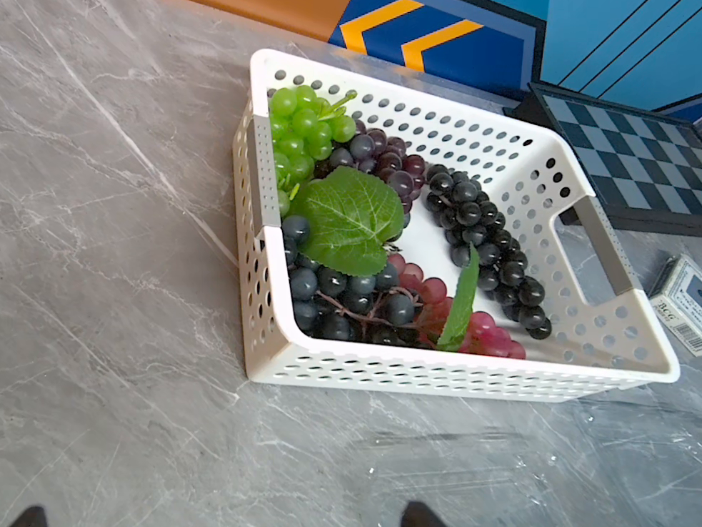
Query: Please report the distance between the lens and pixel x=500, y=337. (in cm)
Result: I'd say 37.4 cm.
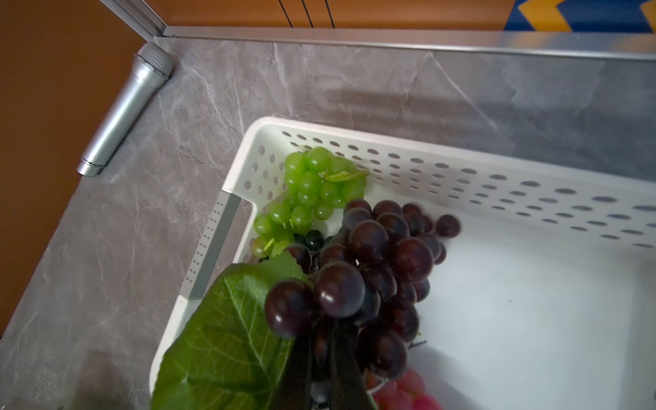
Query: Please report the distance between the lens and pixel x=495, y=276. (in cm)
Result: I'd say 17.7 cm.
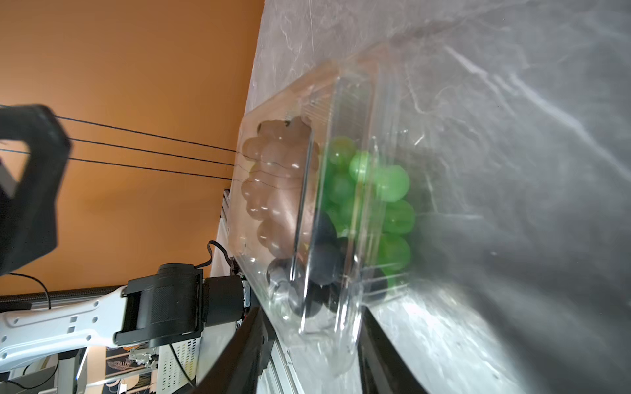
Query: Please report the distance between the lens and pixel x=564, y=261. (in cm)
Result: I'd say 8.2 cm.
